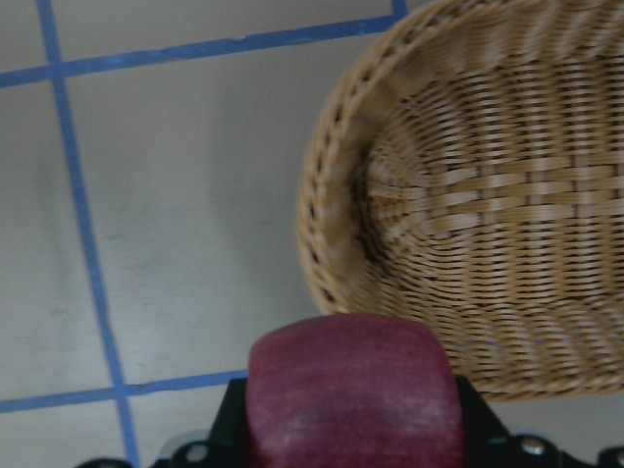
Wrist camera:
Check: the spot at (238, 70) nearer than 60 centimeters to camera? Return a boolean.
True

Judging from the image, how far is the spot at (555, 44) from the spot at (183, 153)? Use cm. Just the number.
25.7

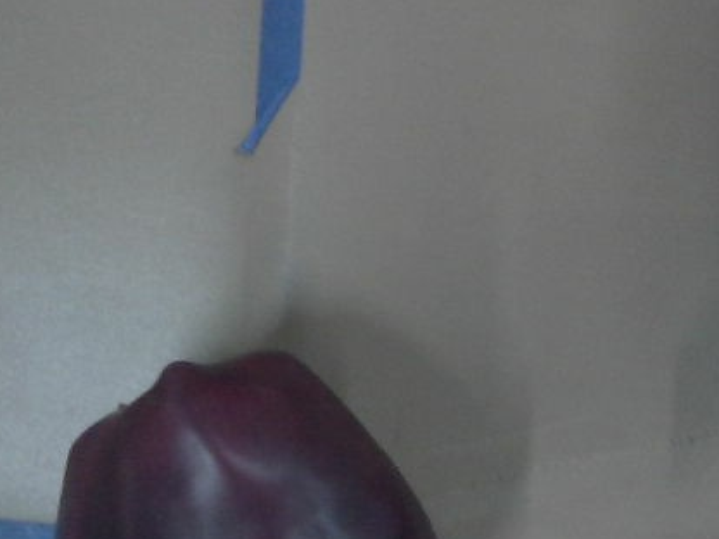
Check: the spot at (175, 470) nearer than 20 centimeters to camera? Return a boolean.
True

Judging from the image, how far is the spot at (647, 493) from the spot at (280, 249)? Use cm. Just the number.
10.6

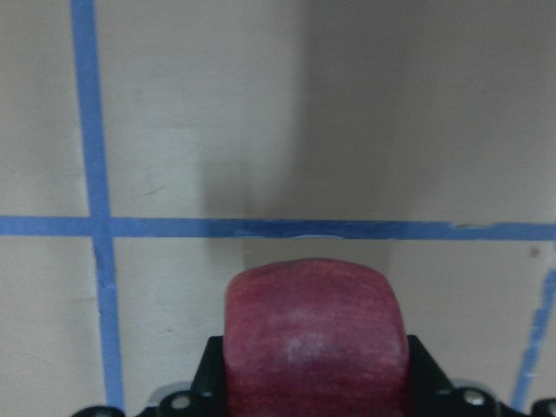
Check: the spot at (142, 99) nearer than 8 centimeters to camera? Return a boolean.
False

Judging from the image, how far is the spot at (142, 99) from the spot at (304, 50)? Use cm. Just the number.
7.5

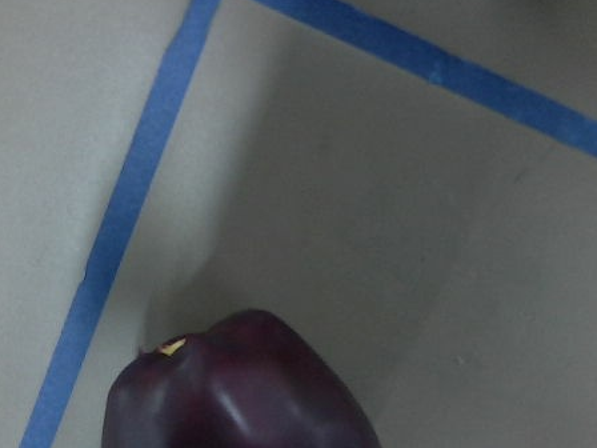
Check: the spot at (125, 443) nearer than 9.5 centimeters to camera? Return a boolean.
False

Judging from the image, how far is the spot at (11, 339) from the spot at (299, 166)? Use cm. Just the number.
10.7

